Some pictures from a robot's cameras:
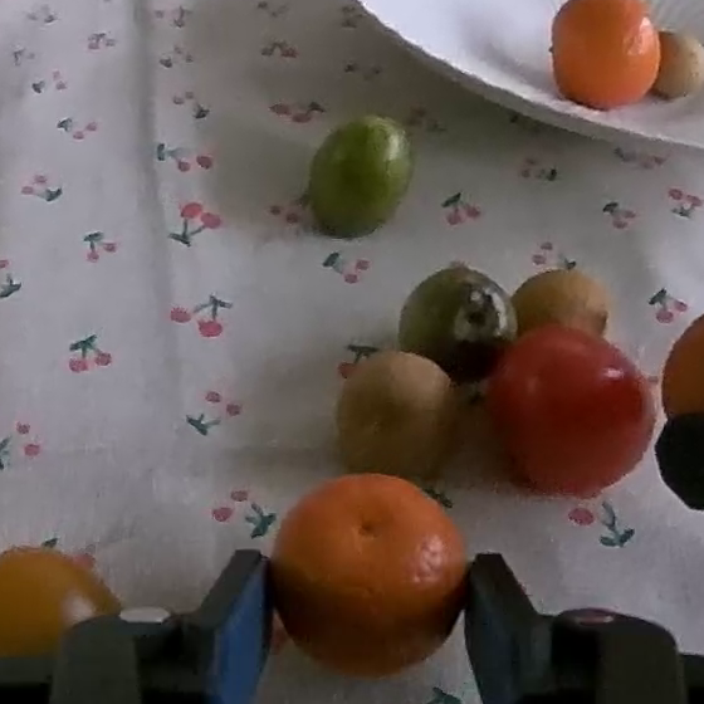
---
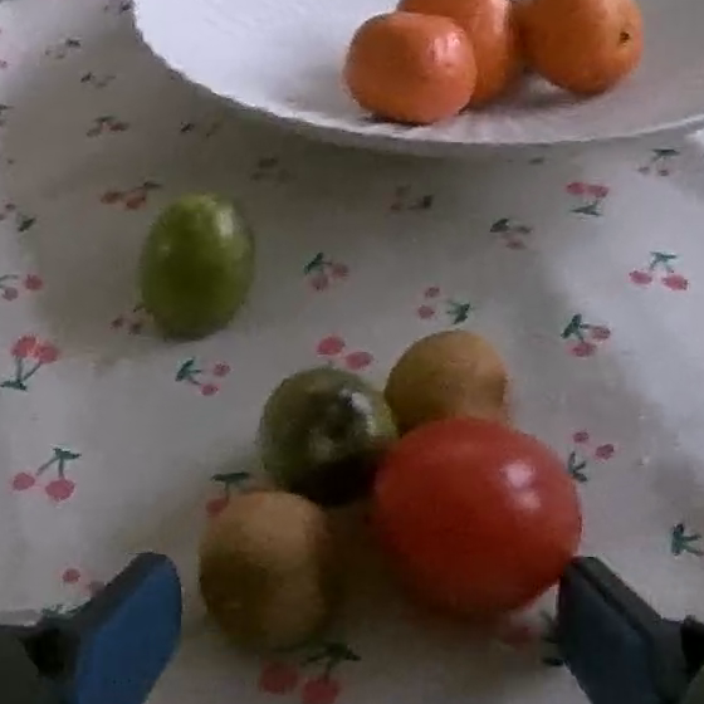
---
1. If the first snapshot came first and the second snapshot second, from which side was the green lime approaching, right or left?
right
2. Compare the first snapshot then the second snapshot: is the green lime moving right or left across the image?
left
